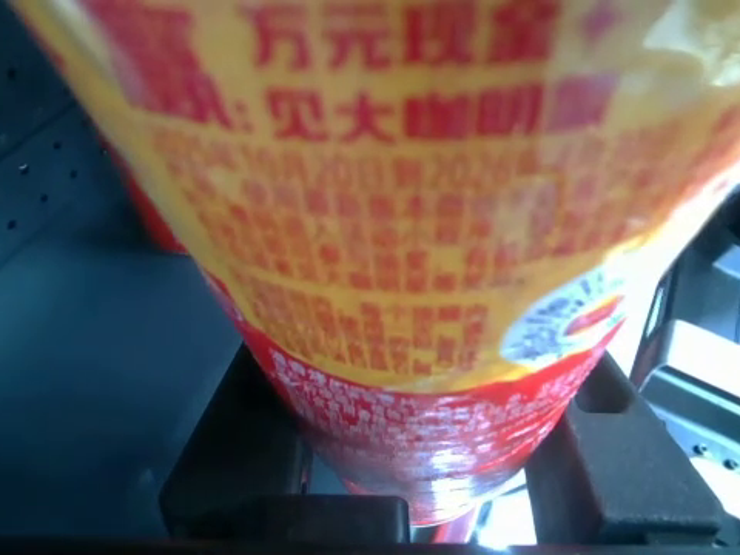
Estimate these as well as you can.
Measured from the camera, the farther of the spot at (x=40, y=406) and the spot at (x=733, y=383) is the spot at (x=733, y=383).
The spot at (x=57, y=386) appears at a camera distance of 266 millimeters.
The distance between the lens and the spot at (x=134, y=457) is 253 millimeters.
